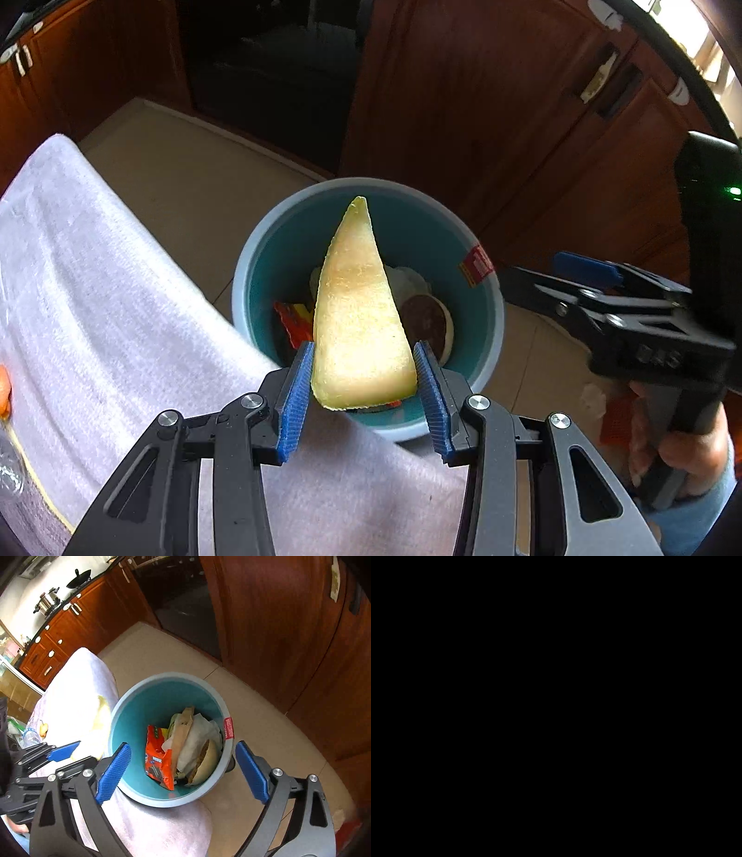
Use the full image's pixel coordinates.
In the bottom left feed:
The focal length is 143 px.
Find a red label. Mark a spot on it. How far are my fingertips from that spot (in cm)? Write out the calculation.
Where the fingertips would meet: at (184, 744), depth ≈ 12.9 cm
Red label: at (228, 728), depth ≈ 18.8 cm
Ahead = object depth − fingertip depth = 18.8 − 12.9 = 5.9 cm
Right of the fingertips ≈ 6.1 cm
Down from the fingertips ≈ -0.5 cm
Total distance = √(ahead² + right² + down²) = √(5.9² + 6.1² + (-0.5)²) = 8.5 cm
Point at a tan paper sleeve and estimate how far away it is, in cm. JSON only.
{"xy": [182, 731], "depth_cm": 30.5}
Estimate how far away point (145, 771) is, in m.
0.288
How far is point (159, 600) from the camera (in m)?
0.628
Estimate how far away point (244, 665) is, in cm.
52.2
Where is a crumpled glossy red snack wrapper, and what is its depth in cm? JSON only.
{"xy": [159, 759], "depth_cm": 26.4}
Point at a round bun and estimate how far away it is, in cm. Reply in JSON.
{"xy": [206, 762], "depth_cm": 23.2}
